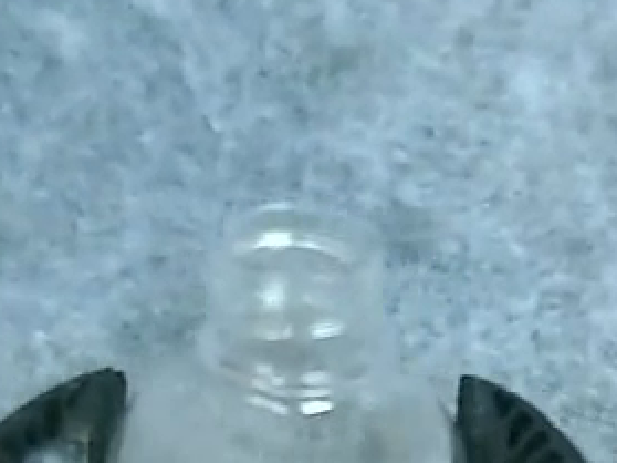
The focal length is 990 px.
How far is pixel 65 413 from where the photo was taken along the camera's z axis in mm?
111

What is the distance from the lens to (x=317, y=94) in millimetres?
113

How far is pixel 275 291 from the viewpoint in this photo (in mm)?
120

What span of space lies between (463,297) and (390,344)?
1.1 centimetres

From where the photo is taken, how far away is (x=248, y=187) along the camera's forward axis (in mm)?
117

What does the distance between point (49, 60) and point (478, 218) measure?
0.174ft

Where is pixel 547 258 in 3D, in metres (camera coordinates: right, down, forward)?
(0.029, 0.003, 0.122)

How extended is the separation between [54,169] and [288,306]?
32 mm

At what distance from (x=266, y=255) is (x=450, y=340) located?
26 millimetres

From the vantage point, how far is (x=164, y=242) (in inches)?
4.72

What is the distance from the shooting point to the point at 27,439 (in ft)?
0.347

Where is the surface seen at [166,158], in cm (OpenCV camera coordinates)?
(-1.7, -0.9, 11.5)

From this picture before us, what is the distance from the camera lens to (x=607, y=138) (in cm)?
11.6

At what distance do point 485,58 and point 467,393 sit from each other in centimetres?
4.0

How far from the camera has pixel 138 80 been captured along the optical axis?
112mm

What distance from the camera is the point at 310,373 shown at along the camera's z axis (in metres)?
0.122

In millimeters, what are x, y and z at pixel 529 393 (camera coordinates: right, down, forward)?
(28, 21, 130)

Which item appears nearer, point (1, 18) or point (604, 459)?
point (1, 18)

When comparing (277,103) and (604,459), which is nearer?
(277,103)

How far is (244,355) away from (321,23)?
4.1 centimetres
